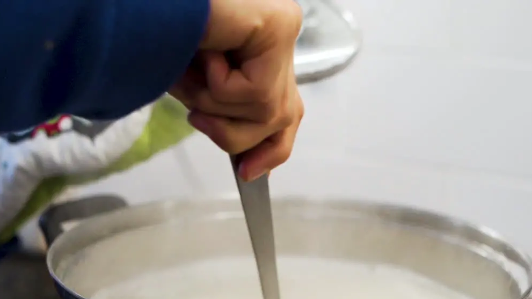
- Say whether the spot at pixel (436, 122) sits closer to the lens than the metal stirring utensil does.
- no
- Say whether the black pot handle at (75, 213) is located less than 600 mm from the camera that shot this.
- no
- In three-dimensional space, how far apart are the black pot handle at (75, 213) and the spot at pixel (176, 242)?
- 90 mm
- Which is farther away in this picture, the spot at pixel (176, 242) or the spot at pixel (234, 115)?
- the spot at pixel (176, 242)
